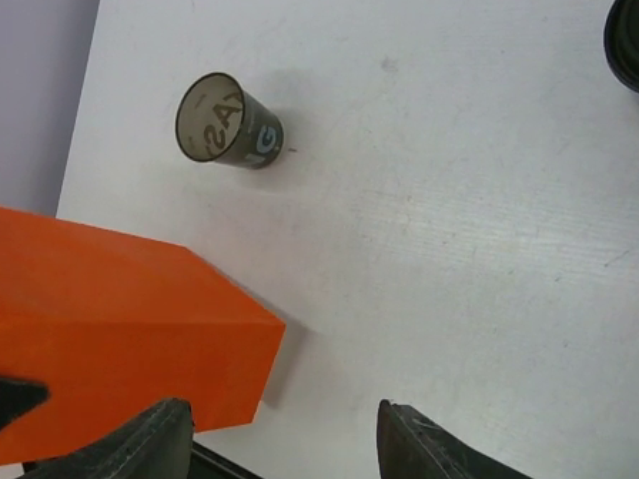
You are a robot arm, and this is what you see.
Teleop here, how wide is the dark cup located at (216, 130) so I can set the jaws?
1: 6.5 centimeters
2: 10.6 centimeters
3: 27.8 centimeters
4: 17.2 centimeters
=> 2: 10.6 centimeters
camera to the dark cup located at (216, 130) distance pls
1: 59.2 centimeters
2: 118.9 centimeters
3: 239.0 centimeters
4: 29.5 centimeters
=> 1: 59.2 centimeters
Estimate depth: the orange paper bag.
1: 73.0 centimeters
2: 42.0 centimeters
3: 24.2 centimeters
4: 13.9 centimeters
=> 2: 42.0 centimeters
